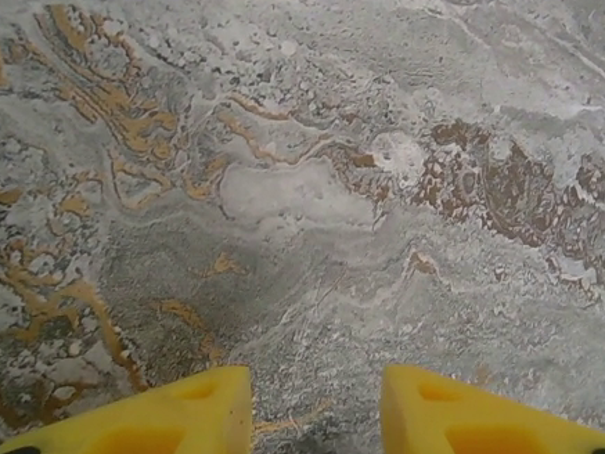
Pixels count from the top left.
Prompt: Which one is more in the foreground, pixel (604, 436) or pixel (216, 357)?
Response: Pixel (604, 436)

Prompt: Which one is more in the foreground, pixel (306, 410) or pixel (116, 170)?
Response: Pixel (116, 170)

Prompt: Which one is more in the foreground, pixel (98, 252) or pixel (331, 65)?
Response: Pixel (98, 252)

Prompt: From where this photo was taken, how far away is pixel (248, 219)? Round it.
Response: 11 cm

